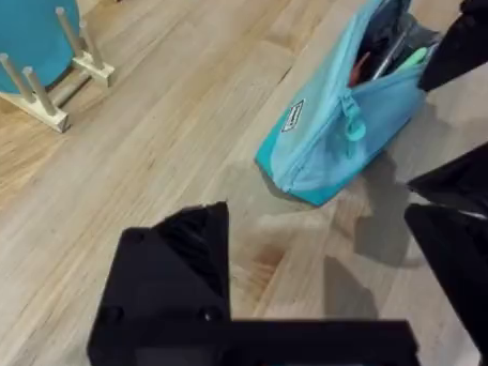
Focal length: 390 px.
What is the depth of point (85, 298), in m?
0.309
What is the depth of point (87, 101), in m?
0.388
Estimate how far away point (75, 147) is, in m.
0.365
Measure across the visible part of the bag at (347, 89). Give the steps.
Physical span ≈ 9.2 cm
Edges: (319, 68), (400, 128)
Span in pixels = √((400 − 319)² + (128 − 68)²) = 101 px
